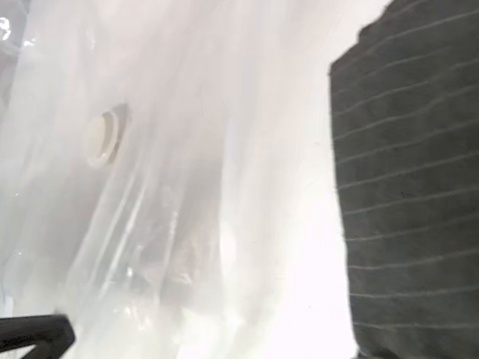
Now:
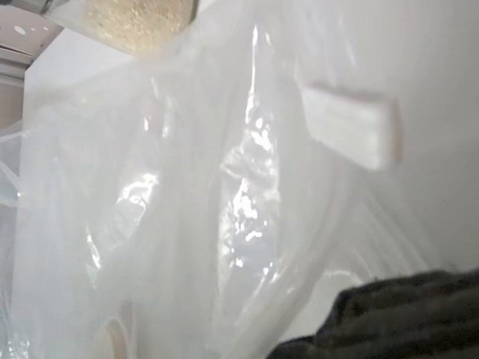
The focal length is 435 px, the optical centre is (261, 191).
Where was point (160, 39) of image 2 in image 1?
out of view
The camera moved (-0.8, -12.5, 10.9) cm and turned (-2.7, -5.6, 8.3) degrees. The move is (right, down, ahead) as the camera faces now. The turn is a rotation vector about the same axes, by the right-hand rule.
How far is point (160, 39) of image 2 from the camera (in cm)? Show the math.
Same point in image 1: out of view, so can't triangulate
Depth ≈ 26.1 cm
